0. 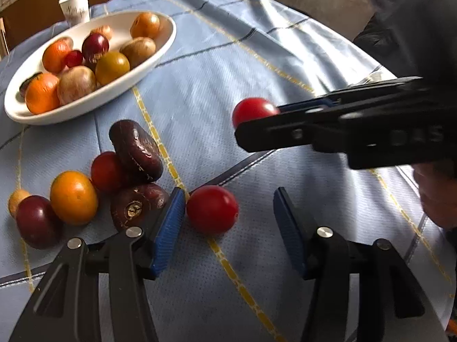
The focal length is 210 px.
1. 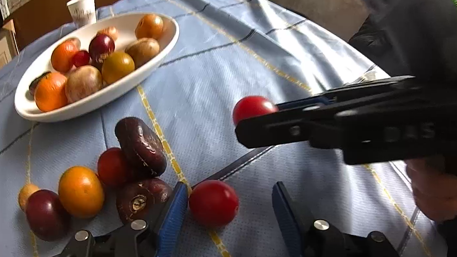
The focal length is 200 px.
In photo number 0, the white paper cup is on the left.
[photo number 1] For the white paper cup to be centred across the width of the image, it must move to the right.
